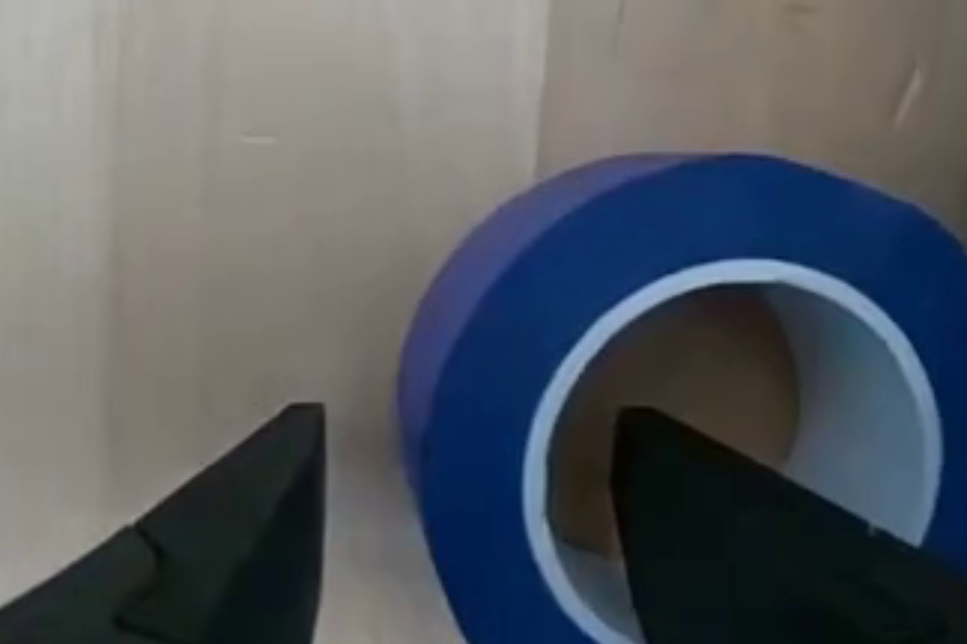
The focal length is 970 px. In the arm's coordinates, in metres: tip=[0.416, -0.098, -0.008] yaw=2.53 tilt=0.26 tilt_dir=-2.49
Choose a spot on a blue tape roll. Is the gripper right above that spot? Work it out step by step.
Blue tape roll: pixel (723, 213)
Spot straight below the gripper: (486, 446)
Offset right in the picture: about 0.020 m
Offset up in the picture: about 0.027 m
Picture right, in the arm's axes = (cos(yaw), sin(yaw)) = (cos(2.53), sin(2.53)) = (-0.819, 0.574)
Picture up, in the arm's axes = (-sin(yaw), cos(yaw)) = (-0.574, -0.819)
Move = offset right * picture right + offset up * picture up = 0.020 * (-0.819, 0.574) + 0.027 * (-0.574, -0.819) = (-0.032, -0.011) m
New position = tip + move = (0.416, -0.098) + (-0.032, -0.011) = (0.384, -0.109) m
Length of the move = sqrt((-0.032)^2 + (-0.011)^2) = 0.034 m
Lined up (within 0.02 m)? 0.034 >= 0.02, so no
